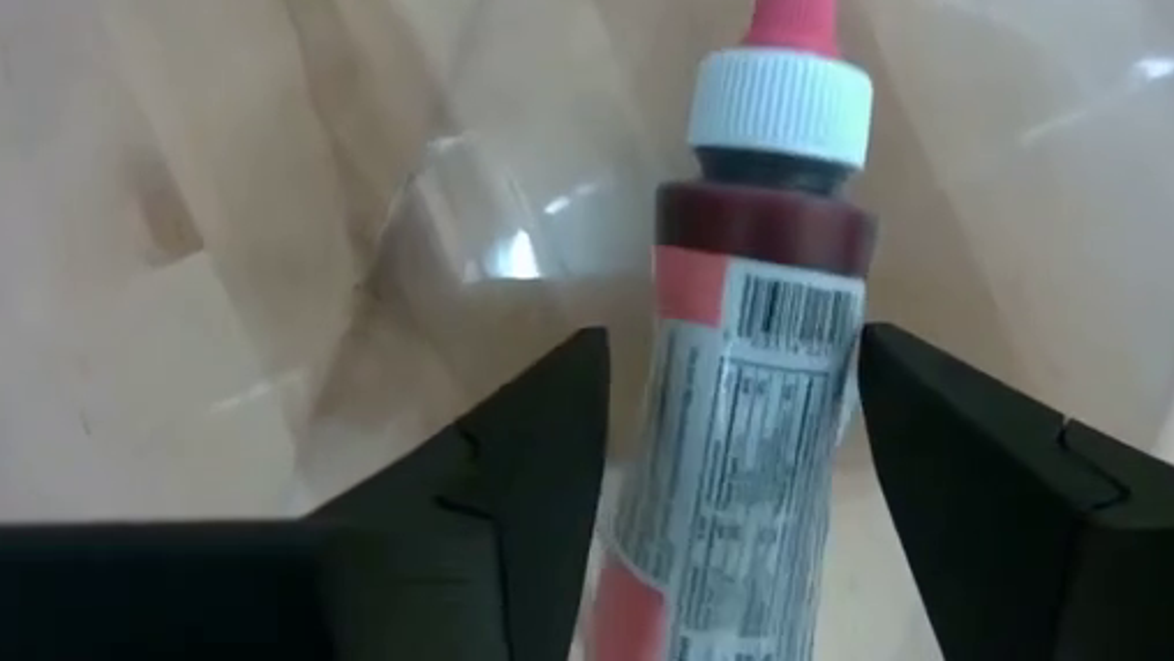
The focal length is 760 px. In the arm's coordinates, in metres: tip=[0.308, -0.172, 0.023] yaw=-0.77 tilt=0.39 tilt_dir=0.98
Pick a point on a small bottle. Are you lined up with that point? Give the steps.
Small bottle: at (742, 373)
Where the gripper would land: (754, 369)
Error right in the image ≈ -0.001 m
Error up in the image ≈ 0.001 m
Image right, in the arm's axes = (cos(yaw), sin(yaw)) = (cos(-0.77), sin(-0.77)) = (0.718, -0.696)
Image up, in the arm's axes = (-sin(yaw), cos(yaw)) = (0.696, 0.718)
Move = error right × image right + error up × image up = -0.001 × (0.718, -0.696) + 0.001 × (0.696, 0.718) = (0.000, 0.001) m
Target = tip + move = (0.308, -0.172) + (0.000, 0.001) = (0.308, -0.171) m
Length of the move = √(0.000² + 0.001²) = 0.001 m
Lined up (within 0.02 m)? 0.001 < 0.02, so yes
